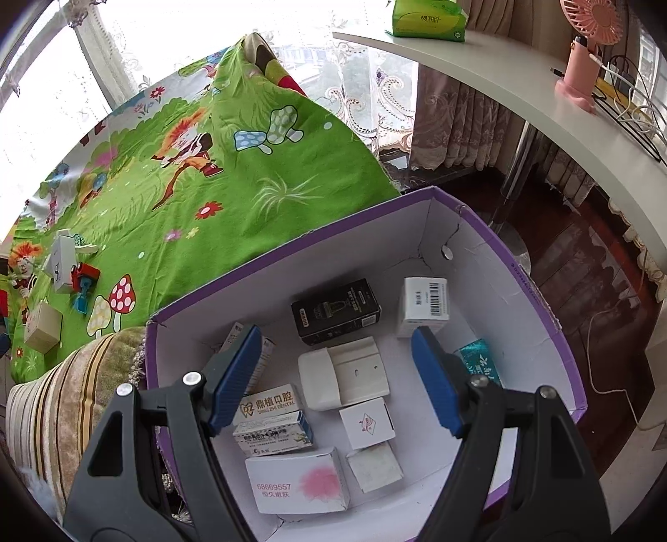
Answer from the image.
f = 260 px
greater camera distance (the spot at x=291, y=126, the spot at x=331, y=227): The spot at x=291, y=126.
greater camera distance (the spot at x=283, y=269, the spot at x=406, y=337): The spot at x=406, y=337.
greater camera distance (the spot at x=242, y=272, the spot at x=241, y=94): The spot at x=241, y=94.
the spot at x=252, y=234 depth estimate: 23 cm.
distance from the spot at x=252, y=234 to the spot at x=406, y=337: 19 cm.
